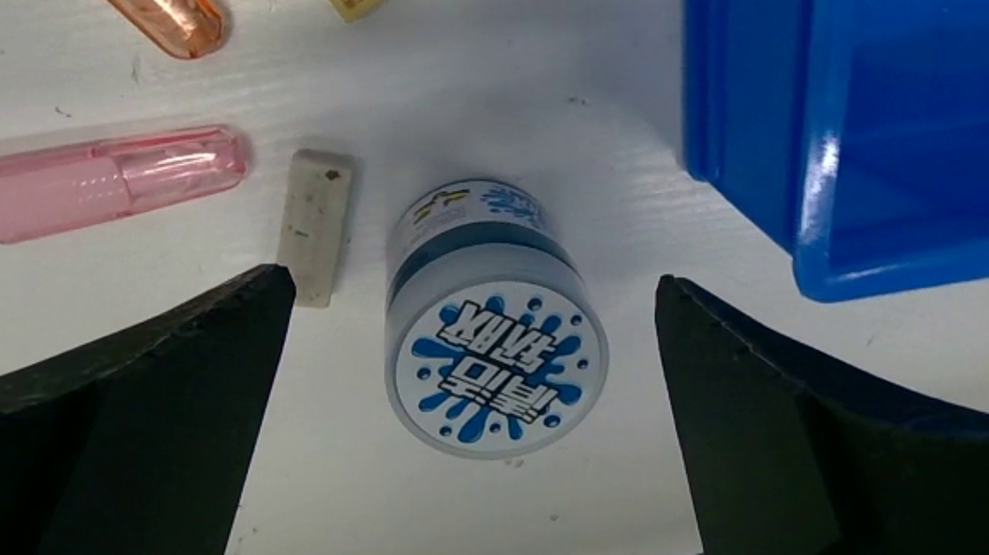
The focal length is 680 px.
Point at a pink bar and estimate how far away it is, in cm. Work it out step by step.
Location: (31, 195)
Edges: (99, 142), (113, 219)
Span in pixels = √((113 − 99)² + (219 − 142)²) = 78 px
True span ≈ 2.5 cm
Distance = focal length × true span ÷ span in pixels = 680 × 2.5 ÷ 78 = 21.8 cm
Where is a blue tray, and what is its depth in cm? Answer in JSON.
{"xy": [865, 85], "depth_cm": 24.5}
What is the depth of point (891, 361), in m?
0.304
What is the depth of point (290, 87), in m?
0.220
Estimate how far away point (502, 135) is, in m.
0.236
